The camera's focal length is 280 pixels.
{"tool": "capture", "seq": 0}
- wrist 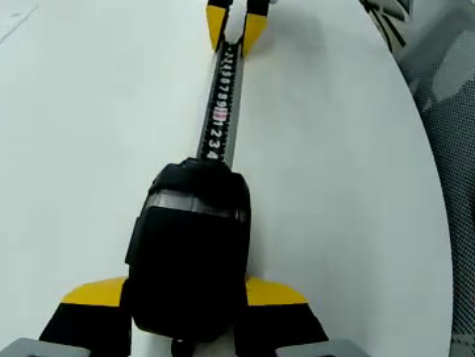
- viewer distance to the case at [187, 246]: 0.093 m
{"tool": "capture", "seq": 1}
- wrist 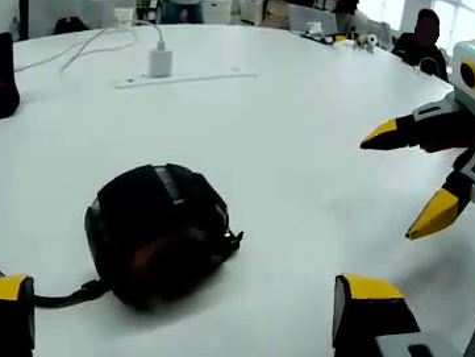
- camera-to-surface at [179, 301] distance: 0.186 m
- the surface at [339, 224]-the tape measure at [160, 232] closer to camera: the tape measure at [160, 232]
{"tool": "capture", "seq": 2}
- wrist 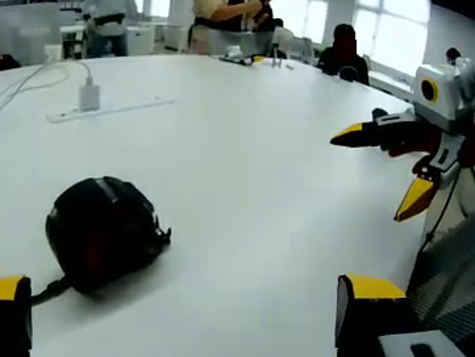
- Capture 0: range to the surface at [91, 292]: 0.087 m
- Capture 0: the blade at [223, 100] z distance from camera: 0.238 m
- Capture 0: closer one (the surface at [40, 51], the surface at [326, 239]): the surface at [326, 239]
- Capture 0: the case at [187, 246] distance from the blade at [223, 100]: 0.172 m
